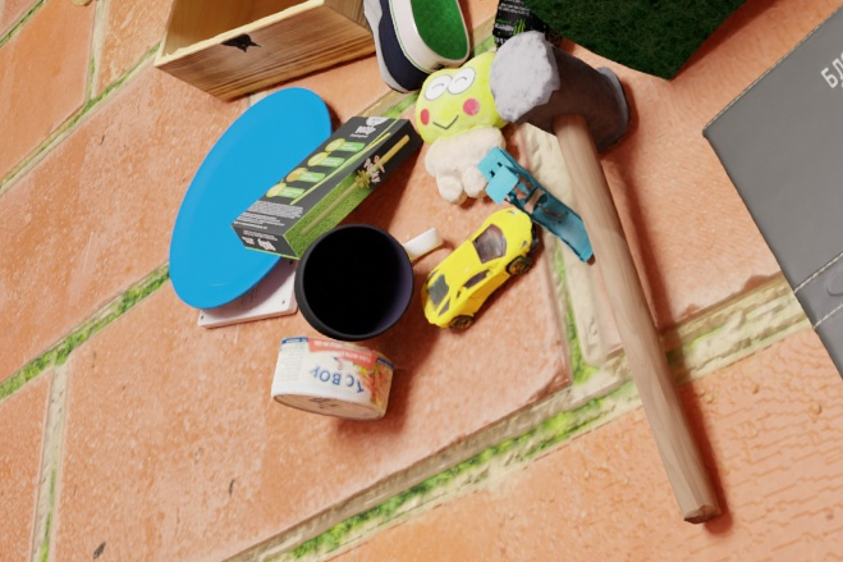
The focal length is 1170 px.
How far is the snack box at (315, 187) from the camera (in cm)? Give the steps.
Edge pixels: (252, 250), (406, 118)
Real size parallel to the image plane: about 16.4 cm
Size in the image = sqrt((406 - 252)^2 + (250 - 118)^2) = 203 px
Depth = focal length * real size / size in the image = 1170 * 16.4 / 203 = 94.5 cm
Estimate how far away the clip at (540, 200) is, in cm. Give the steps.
Edge pixels: (480, 159), (593, 260)
Real size parallel to the image plane: about 10.3 cm
Size in the image = sqrt((593 - 480)^2 + (260 - 159)^2) = 152 px
Depth = focal length * real size / size in the image = 1170 * 10.3 / 152 = 79.3 cm
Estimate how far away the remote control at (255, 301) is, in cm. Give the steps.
Edge pixels: (199, 311), (294, 294)
Real size parallel to the image plane: about 8.6 cm
Size in the image = sqrt((294 - 199)^2 + (311 - 294)^2) = 97 px
Depth = focal length * real size / size in the image = 1170 * 8.6 / 97 = 103.7 cm
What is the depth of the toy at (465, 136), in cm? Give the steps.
Edge pixels: (452, 68), (475, 200)
Real size parallel to the image plane: about 10.3 cm
Size in the image = sqrt((475 - 452)^2 + (200 - 68)^2) = 134 px
Depth = focal length * real size / size in the image = 1170 * 10.3 / 134 = 89.9 cm
